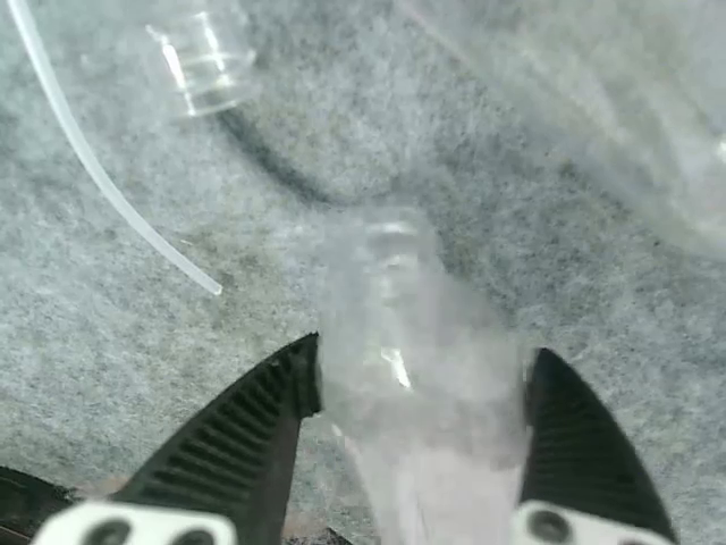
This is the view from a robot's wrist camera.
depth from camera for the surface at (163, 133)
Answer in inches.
~4.5 inches.
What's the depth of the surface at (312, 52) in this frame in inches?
~4.1 inches.
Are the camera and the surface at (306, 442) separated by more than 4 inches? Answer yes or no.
Yes.
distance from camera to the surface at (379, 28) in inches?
~4.0 inches.
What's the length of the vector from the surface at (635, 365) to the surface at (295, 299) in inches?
~3.8 inches.
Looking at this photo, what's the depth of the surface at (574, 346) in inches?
~5.5 inches.
